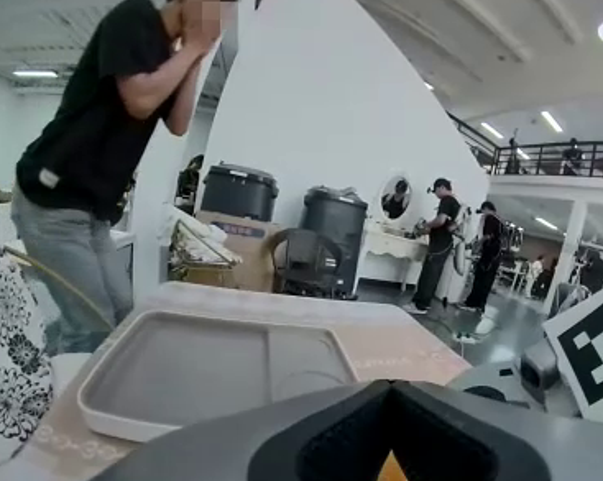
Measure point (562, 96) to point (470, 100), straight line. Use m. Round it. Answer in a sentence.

The actual distance between point (562, 96) and point (470, 100) is close to 2.93 meters.

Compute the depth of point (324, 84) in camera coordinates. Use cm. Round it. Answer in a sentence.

The depth of point (324, 84) is 259 centimeters.

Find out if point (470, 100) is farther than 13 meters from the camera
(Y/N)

N

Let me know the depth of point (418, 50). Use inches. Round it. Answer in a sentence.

Point (418, 50) lies at roughly 215 inches from the camera.

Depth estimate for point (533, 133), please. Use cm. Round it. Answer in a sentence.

Point (533, 133) is at a depth of 540 centimeters.

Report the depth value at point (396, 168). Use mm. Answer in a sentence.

The distance from the camera to point (396, 168) is 2899 millimeters.

